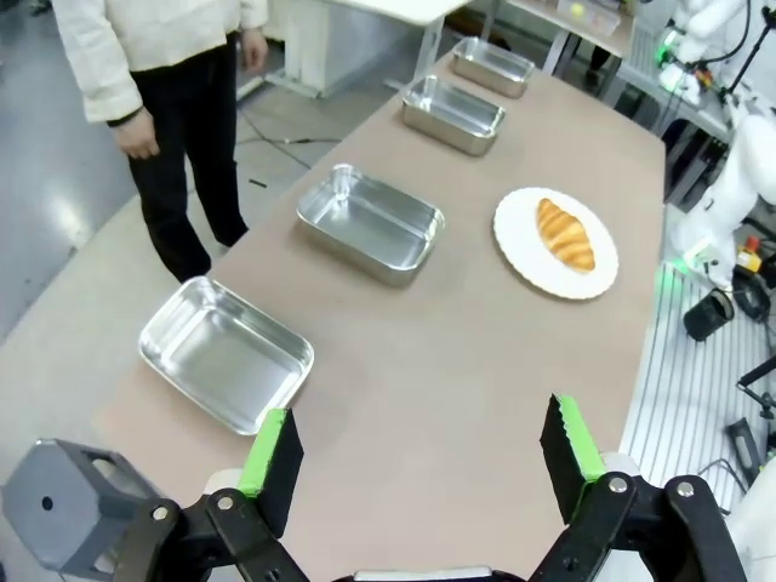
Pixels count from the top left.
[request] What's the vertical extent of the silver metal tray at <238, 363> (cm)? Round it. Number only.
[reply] 4
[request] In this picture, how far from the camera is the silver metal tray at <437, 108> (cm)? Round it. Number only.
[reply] 83
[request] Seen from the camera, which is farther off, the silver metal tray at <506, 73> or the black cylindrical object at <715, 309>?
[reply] silver metal tray
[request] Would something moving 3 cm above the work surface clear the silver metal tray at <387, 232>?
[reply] No
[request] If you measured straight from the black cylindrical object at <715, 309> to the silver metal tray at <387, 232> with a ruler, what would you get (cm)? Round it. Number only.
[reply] 72
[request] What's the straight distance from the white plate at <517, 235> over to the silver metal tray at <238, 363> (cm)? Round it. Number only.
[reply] 45
